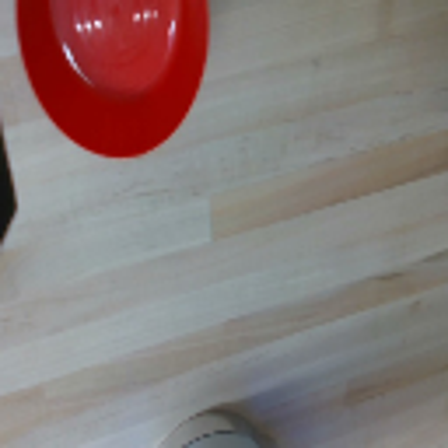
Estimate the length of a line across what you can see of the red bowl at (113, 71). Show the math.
Real size ≈ 10.9 cm
Opposite edges: (29, 78), (201, 78)
Apparent size = 201 − 29 = 172 px
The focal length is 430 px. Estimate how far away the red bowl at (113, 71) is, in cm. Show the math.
Depth = focal length × real size / apparent size = 430 × 10.9 / 172 = 27.2 cm
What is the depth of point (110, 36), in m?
0.296
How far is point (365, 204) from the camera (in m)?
0.391
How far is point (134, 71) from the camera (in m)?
0.304
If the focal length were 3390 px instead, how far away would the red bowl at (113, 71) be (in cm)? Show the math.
Depth = focal length × real size / apparent size = 3390 × 10.9 / 172 = 214.8 cm
